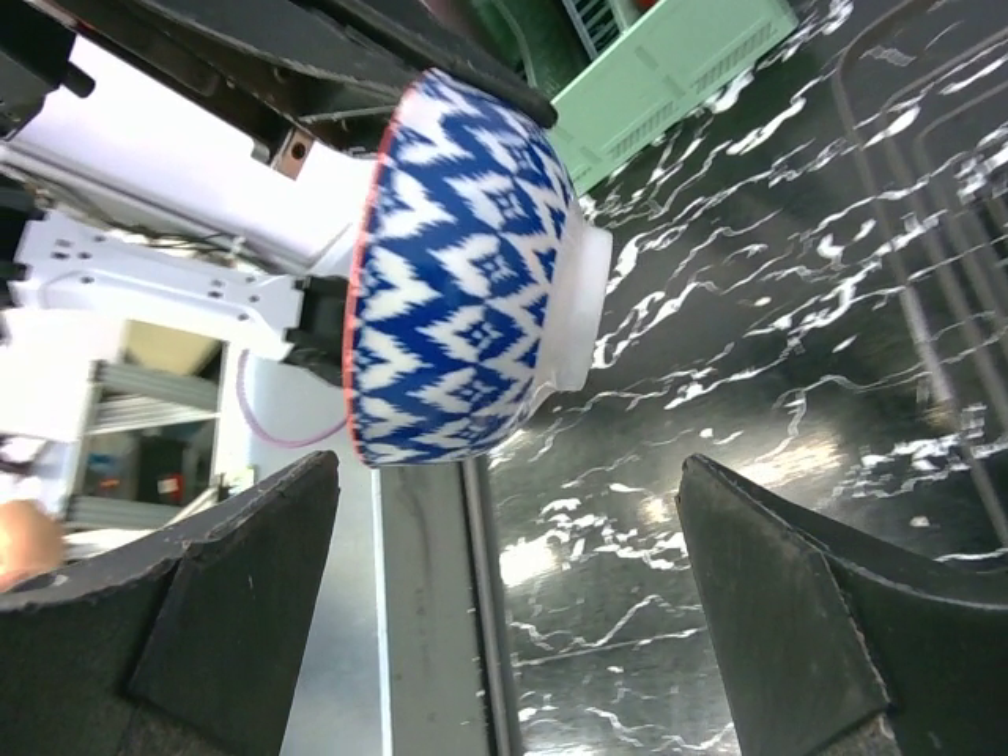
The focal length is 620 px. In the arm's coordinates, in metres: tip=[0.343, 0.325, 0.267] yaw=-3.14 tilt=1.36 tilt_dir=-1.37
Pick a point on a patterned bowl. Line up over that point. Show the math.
Patterned bowl: pixel (474, 224)
Going straight down, the gripper lands at: (845, 562)
Gap right in the image ≈ 0.019 m, ignoring height (the point only appears left of the landing spot because of the viewpoint)
Gap up in the image ≈ 0.044 m
Image right, in the arm's axes = (cos(yaw), sin(yaw)) = (cos(-3.14), sin(-3.14)) = (-1.000, -0.002)
Image up, in the arm's axes = (-sin(yaw), cos(yaw)) = (0.002, -1.000)
Move = gap right * image right + gap up * image up = 0.019 * (-1.000, -0.002) + 0.044 * (0.002, -1.000) = (-0.019, -0.044) m
Target = tip + move = (0.343, 0.325) + (-0.019, -0.044) = (0.324, 0.281) m
Length of the move = sqrt((-0.019)^2 + (-0.044)^2) = 0.048 m
Already lined up (within 0.02 m)? 0.048 >= 0.02, so no
